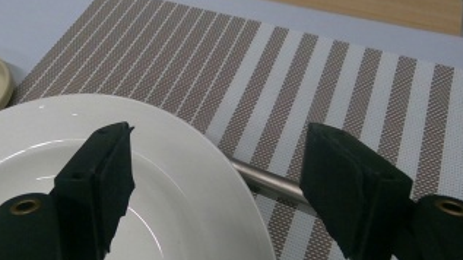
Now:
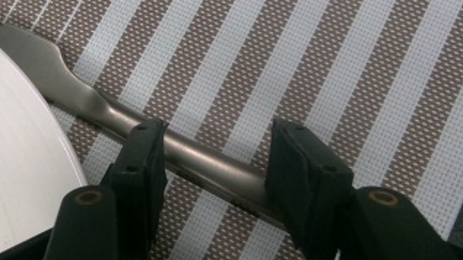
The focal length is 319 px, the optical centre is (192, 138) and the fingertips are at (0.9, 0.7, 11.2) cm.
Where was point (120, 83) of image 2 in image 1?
[232, 149]
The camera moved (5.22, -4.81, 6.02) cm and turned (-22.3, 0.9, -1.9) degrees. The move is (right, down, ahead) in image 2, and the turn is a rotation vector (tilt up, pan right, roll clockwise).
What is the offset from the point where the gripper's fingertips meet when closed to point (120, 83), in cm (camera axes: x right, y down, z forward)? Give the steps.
Same point in image 1: (232, 149)
Lens distortion: small
Corrected for the turn = (232, 149) rotated by (22.3, -0.9, 1.9) degrees = (231, 21)
Shift in x = 231 - 120 = 111 px
Pixels from centre = 231 - 192 = 39 px
Depth = (focal length * move right - pixels from centre * move ahead) / shift = (319 * 5.22 - 39 * 6.02) / 111 = (1665.18 - 234.78) / 111 = 1430.4 / 111 = 12.9 cm
Right of the camera = (x - centre x) * depth / focal length = (120 - 192) * 12.9 / 319 = -2.9 cm
Down from the camera = (y - centre y) * depth / focal length = (83 - 138) * 12.9 / 319 = -2.2 cm
From the fingertips = (right, down, depth) - fingertips = (-2.9, -2.2, 12.9) - (0.9, 0.7, 11.2) = (-3.8, -2.9, 1.7) cm
Would closing now pinch that exact spot? no
